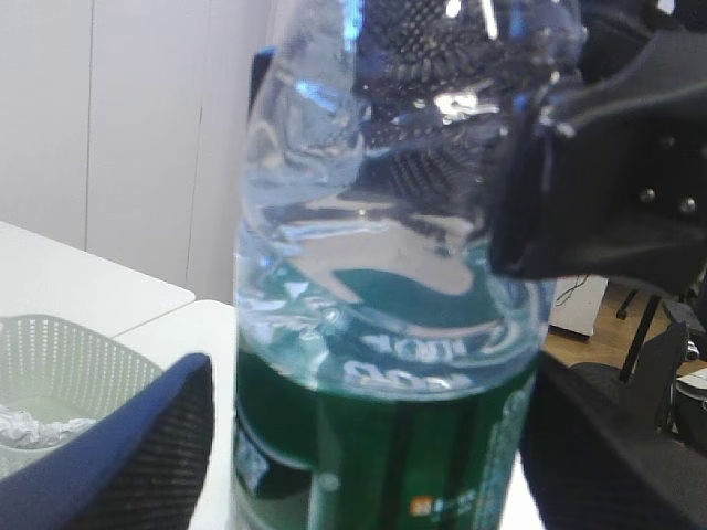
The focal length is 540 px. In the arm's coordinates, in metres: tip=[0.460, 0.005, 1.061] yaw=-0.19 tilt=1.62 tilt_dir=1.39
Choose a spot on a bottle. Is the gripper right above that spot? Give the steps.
Bottle: at (387, 363)
Going straight down, the gripper lands: below the picture
Error right in the picture ~ -0.001 m
Error up in the picture ~ -0.028 m (measured parallel to the ground, though from here the point appears above the landing spot)
Picture right, in the arm's axes = (cos(yaw), sin(yaw)) = (cos(-0.19), sin(-0.19)) = (0.982, -0.189)
Picture up, in the arm's axes = (-sin(yaw), cos(yaw)) = (0.189, 0.982)
Move = error right * picture right + error up * picture up = -0.001 * (0.982, -0.189) + (-0.028) * (0.189, 0.982) = (-0.006, -0.027) m
Target = tip + move = (0.460, 0.005) + (-0.006, -0.027) = (0.454, -0.022) m
Length of the move = sqrt((-0.006)**2 + (-0.027)**2) = 0.028 m
Lined up (within 0.02 m)? 0.028 >= 0.02, so no
